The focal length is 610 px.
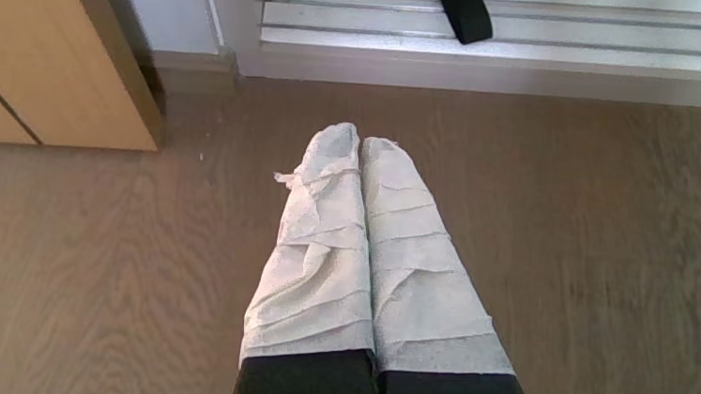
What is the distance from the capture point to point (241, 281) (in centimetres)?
73.3

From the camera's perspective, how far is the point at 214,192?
2.556 feet

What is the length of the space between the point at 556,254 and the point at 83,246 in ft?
1.926

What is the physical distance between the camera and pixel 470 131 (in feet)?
2.742

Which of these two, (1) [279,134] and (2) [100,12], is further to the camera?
(1) [279,134]

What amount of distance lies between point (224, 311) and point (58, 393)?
0.680 feet

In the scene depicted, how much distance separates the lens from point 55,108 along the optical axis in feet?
2.205

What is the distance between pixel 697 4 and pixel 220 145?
0.668 meters

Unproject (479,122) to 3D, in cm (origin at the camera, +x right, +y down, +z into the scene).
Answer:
(17.3, -10.3, 84.3)

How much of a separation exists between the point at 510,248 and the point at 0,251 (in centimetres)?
63.7

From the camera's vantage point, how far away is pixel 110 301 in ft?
2.337

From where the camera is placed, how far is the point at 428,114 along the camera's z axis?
0.843 m

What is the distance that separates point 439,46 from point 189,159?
36.4 cm

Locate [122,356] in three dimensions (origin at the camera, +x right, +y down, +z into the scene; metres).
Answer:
(-0.265, 0.185, 0.689)

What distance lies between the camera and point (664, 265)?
776mm

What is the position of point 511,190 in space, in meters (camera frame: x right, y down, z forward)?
(0.206, -0.009, 0.805)

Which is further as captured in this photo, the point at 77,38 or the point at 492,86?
the point at 492,86

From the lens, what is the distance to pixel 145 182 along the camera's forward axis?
2.556ft

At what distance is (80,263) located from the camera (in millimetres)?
729

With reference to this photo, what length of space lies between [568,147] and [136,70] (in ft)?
1.845
